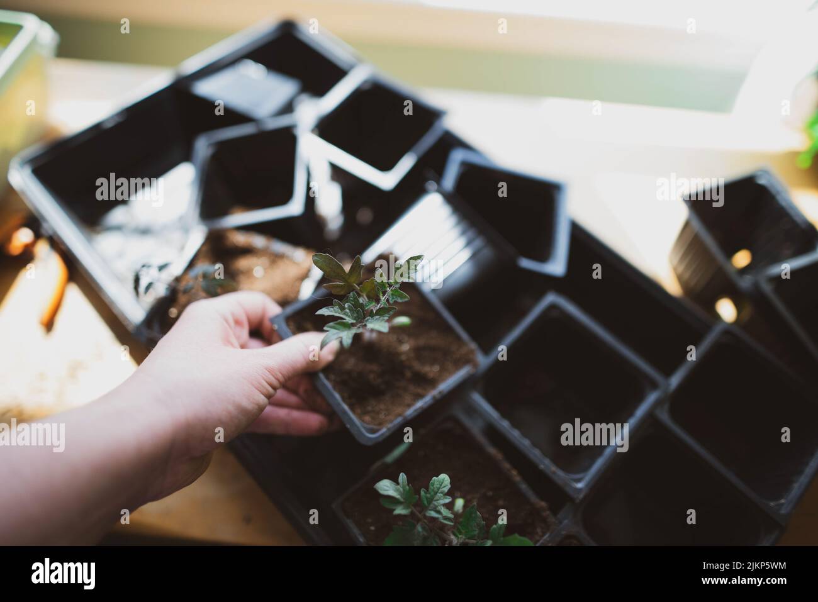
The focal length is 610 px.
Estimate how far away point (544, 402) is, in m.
0.371
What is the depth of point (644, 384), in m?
0.337
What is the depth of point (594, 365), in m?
0.361
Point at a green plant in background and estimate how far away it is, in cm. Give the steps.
Pixel: (438, 517)
Edges: (375, 487), (532, 545)
Size in pixels = √((532 − 375)² + (545 − 487)²) = 167 px
Real size ≈ 7.5 cm
Depth = focal length × real size / size in pixels = 610 × 7.5 / 167 = 27.4 cm
